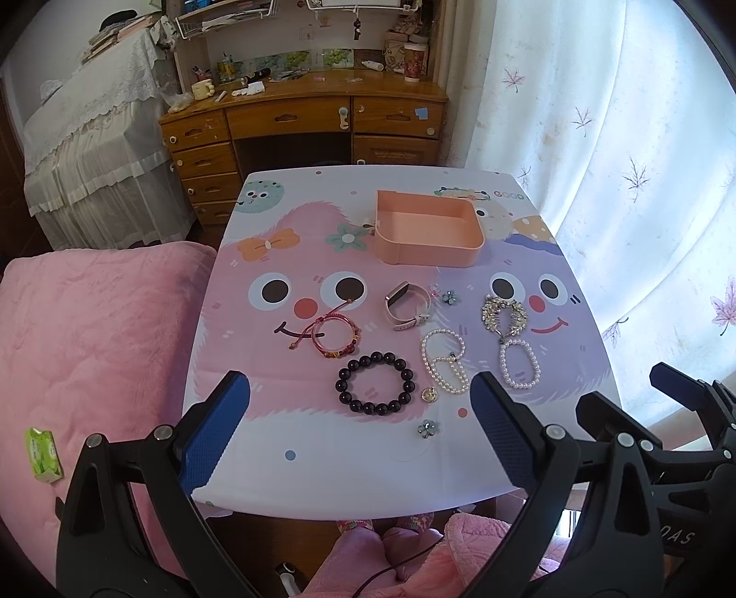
Given the watch seen at [407, 306] and the wooden desk seen at [304, 119], return the one farther from the camera.
Answer: the wooden desk
How much distance separates the camera from the gold leaf clip seen at [504, 313]? A rough figure will do.
Answer: around 40 cm
Need depth of the empty pink box seen at [428, 230] from the camera. A rough figure will do.
Answer: around 50 cm
What's the z-distance of point [399, 261] from the camera? A rough figure will do.
Answer: around 44 cm
How far away from the viewer does the table seen at [322, 488] sit? A rough figure will do.
Answer: around 26 cm
